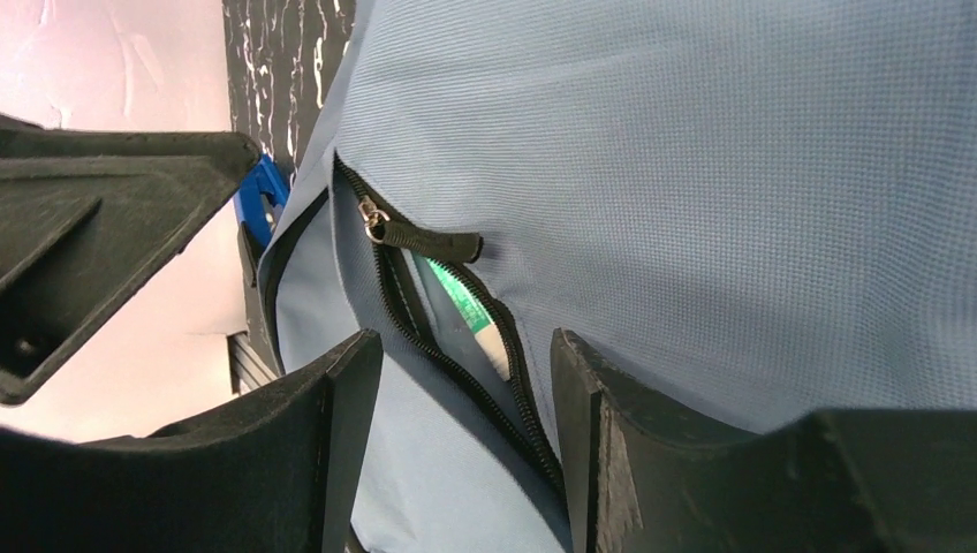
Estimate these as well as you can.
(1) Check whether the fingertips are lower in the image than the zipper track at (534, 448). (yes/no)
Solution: no
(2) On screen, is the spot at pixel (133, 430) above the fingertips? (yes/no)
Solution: no
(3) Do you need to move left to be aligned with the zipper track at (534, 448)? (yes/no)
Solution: no
